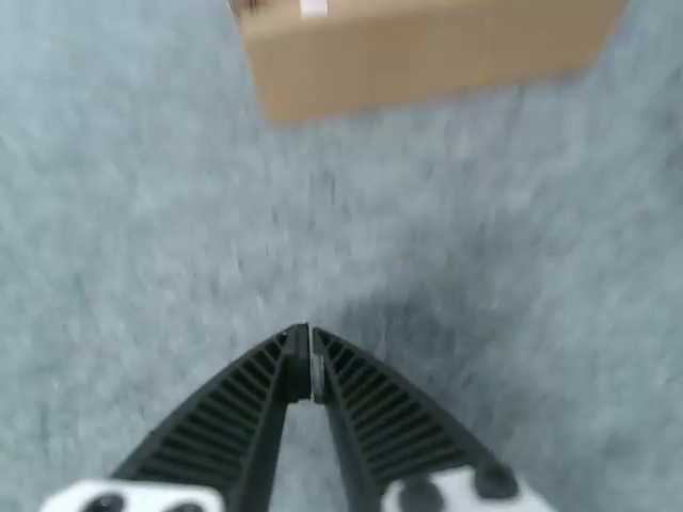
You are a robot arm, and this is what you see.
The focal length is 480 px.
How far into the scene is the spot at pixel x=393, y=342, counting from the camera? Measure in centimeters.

18.6

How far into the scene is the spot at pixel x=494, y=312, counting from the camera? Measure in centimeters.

18.8

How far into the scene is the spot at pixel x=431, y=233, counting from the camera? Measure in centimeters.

19.9

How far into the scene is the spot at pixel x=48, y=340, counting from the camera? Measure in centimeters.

20.1

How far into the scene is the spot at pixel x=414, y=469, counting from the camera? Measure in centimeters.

7.7

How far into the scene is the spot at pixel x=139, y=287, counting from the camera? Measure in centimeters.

20.1

